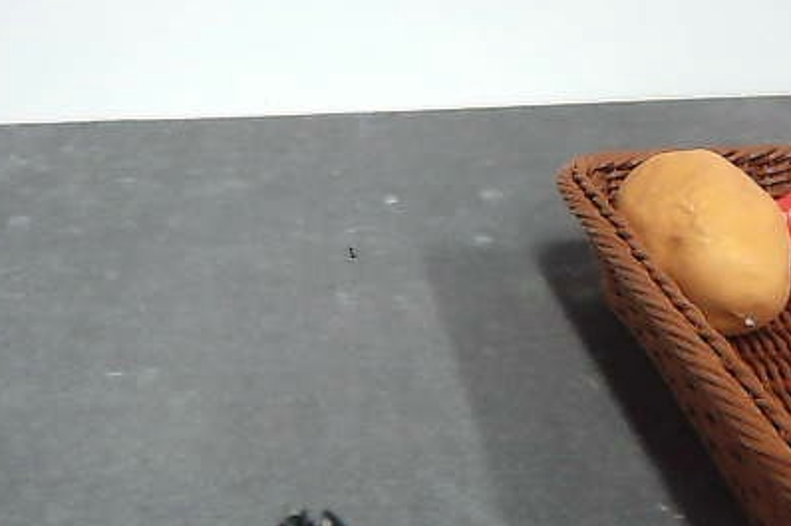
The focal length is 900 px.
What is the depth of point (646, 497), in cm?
32.3
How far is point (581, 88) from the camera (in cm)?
73.9
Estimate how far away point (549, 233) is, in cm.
52.4
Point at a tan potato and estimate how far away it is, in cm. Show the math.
Location: (708, 225)
Endpoints: (648, 160), (784, 306)
Span in the image = √((784 - 648)² + (306 - 160)²) = 200 px
Real span ≈ 8.5 cm
Distance = focal length · real span / span in the image = 900 · 8.5 / 200 = 38.2 cm
